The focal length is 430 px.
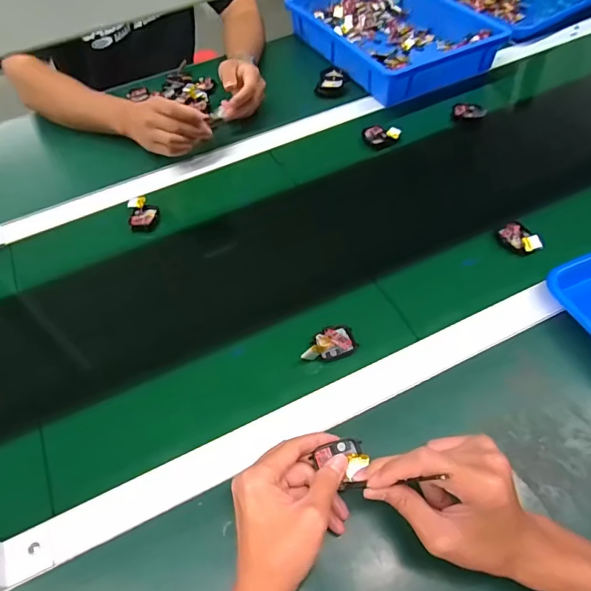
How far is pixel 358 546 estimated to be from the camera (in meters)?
0.366

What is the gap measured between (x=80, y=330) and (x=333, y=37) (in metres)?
0.704

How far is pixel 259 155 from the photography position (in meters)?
0.708

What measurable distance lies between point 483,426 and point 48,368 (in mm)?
706

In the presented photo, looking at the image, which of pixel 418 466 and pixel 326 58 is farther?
pixel 326 58

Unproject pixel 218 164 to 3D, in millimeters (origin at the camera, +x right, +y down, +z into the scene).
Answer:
(-123, -205, 691)

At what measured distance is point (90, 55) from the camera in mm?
857

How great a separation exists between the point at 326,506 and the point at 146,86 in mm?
791

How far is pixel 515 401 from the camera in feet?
1.413

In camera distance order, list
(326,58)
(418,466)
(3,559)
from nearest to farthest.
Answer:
(418,466), (3,559), (326,58)

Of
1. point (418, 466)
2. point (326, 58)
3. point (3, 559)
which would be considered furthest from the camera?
point (326, 58)

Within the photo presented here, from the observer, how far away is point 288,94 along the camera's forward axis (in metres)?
0.786

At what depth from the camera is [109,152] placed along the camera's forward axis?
2.742ft

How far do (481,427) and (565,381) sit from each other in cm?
10.6

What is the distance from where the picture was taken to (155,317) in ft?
2.911

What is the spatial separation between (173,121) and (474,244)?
446mm

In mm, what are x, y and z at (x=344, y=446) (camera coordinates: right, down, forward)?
(42, 135, 380)

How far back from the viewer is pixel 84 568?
0.368 metres

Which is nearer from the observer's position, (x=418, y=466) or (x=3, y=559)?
(x=418, y=466)

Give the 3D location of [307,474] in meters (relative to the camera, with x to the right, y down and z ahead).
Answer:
(0.010, 0.160, 0.378)

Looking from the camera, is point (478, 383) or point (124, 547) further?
point (478, 383)

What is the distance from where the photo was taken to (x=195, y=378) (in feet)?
1.610

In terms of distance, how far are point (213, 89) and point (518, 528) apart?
793 mm
